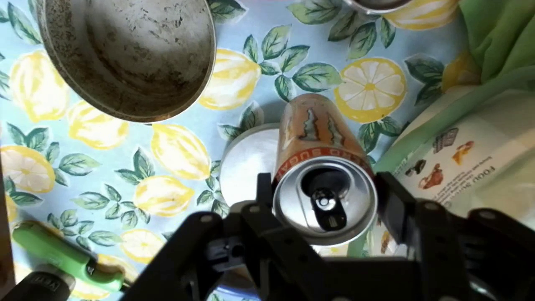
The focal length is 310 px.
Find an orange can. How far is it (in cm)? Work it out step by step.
Pixel: (326, 193)
Edge pixels: (275, 169), (370, 169)
Size in pixels = 370 − 275 = 95 px
Real size ≈ 4.9 cm
Distance = focal length × real size ÷ size in pixels = 310 × 4.9 ÷ 95 = 16.0 cm
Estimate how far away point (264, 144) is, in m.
0.357
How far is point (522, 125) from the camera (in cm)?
21.4
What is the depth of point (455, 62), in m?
0.323
